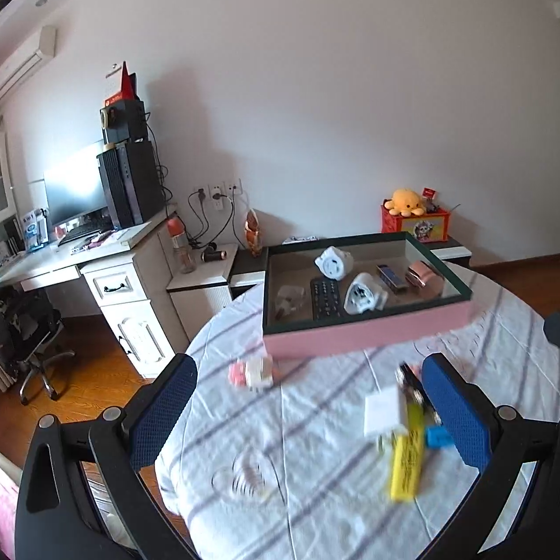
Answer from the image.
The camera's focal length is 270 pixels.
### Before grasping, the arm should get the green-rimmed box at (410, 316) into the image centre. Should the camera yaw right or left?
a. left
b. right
b. right

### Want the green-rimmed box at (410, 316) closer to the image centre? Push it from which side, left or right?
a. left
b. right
b. right

